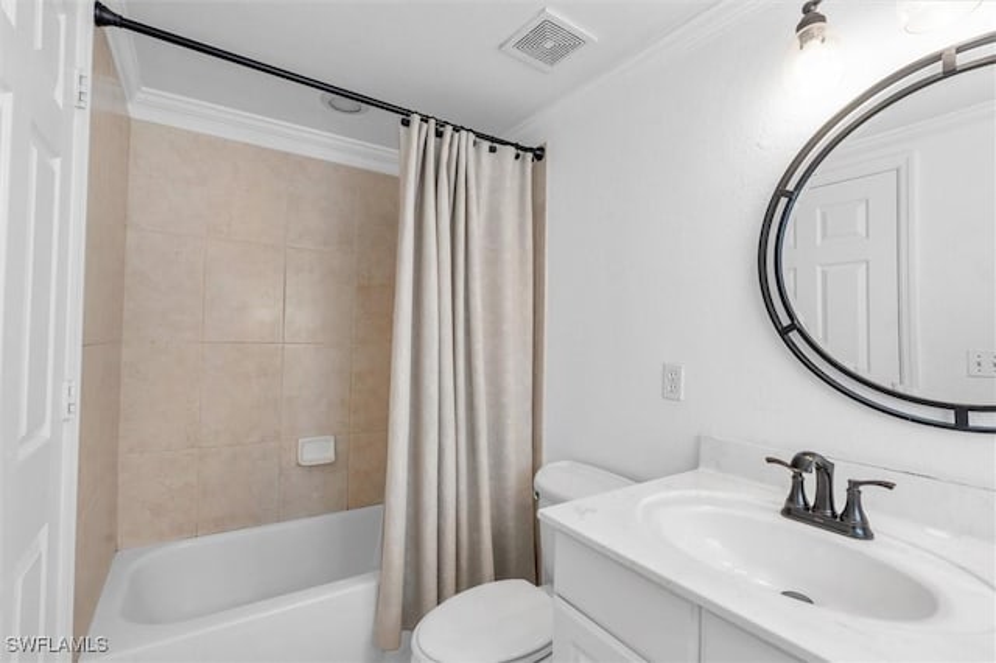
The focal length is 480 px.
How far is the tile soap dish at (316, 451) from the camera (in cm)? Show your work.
Edge pixels: (296, 451), (336, 451)
True size ≈ 18.8 cm
Size in the image = 336 - 296 = 40 px
Depth = focal length * true size / size in the image = 480 * 18.8 / 40 = 225.6 cm
